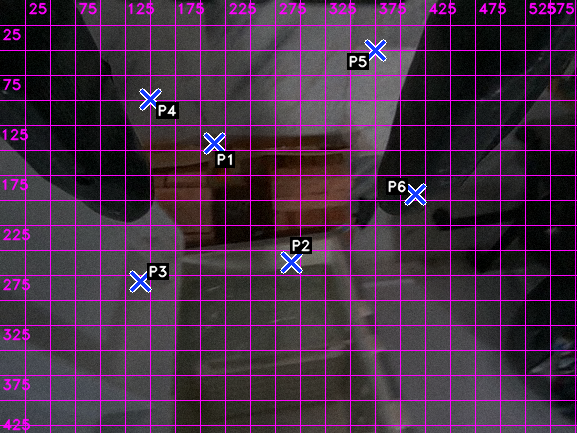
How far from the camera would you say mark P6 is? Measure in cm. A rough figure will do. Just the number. 8
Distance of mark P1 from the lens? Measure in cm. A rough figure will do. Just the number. 92
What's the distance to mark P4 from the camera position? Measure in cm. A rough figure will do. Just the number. 83
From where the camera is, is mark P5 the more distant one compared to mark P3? Yes
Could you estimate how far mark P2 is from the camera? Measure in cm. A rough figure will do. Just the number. 90
